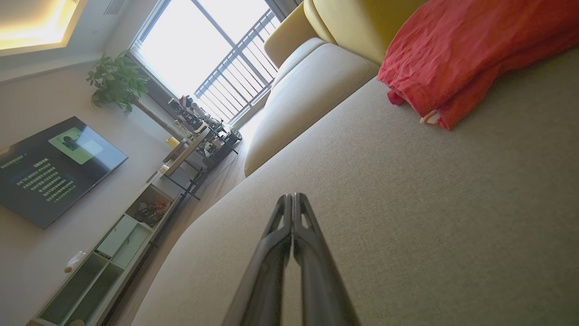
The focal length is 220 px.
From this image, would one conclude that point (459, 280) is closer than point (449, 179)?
Yes

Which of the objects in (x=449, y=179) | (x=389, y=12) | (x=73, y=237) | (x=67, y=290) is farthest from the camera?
(x=73, y=237)

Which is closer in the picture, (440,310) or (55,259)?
(440,310)

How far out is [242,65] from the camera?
371.1 cm

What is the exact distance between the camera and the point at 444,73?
20.7cm

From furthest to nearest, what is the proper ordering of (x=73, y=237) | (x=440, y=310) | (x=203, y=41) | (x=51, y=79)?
(x=203, y=41) > (x=51, y=79) > (x=73, y=237) > (x=440, y=310)

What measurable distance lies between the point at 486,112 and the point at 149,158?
3.56m

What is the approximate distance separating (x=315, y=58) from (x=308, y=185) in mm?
1103

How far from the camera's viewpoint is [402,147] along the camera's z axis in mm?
237

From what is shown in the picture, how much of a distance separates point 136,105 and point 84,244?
215.3 centimetres

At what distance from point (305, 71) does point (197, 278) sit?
3.344 feet

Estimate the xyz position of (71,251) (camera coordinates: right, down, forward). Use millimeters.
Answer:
(-1939, 629, 1916)

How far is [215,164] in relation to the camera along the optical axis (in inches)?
127.00

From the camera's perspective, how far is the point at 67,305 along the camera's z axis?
161.0 cm

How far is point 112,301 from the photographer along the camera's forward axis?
1763mm

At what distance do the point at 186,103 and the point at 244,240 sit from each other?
3269 mm

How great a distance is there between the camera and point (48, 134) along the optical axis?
7.276 feet

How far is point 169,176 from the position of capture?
2.44 meters

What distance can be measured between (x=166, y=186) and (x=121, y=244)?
0.87 metres

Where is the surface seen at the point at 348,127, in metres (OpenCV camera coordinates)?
(0.091, -0.081, 0.341)

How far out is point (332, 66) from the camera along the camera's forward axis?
2.722 feet

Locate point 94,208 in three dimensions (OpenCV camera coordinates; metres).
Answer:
(-1.994, 0.289, 2.244)

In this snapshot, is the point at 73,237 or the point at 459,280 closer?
the point at 459,280
